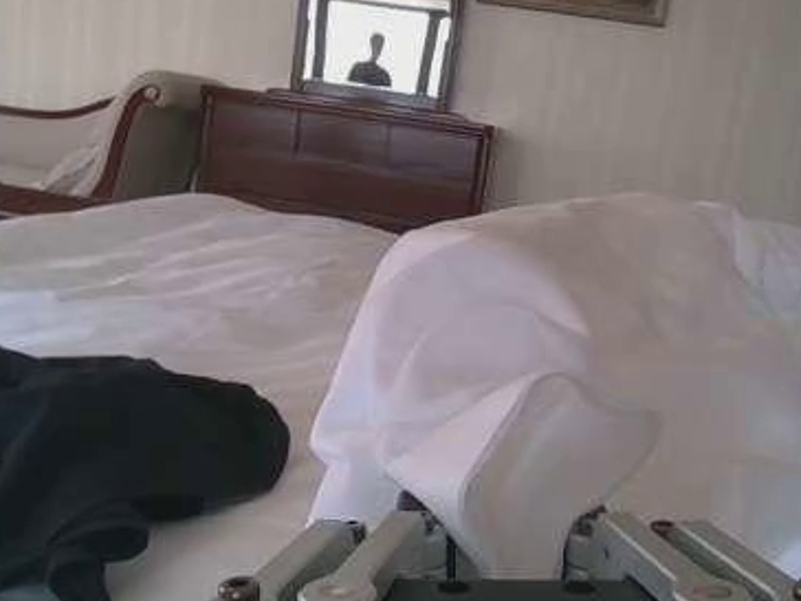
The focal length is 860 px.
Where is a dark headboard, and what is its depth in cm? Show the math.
Pixel: (372, 164)
Opposite edges: (203, 135), (485, 183)
Size in pixels = √((485 - 203)² + (183 - 135)²) = 286 px
Physical size ≈ 113.1 cm
Depth = focal length × physical size / size in pixels = 860 × 113.1 / 286 = 340.1 cm
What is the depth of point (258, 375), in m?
0.826
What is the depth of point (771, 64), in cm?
359.4
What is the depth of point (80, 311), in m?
0.928
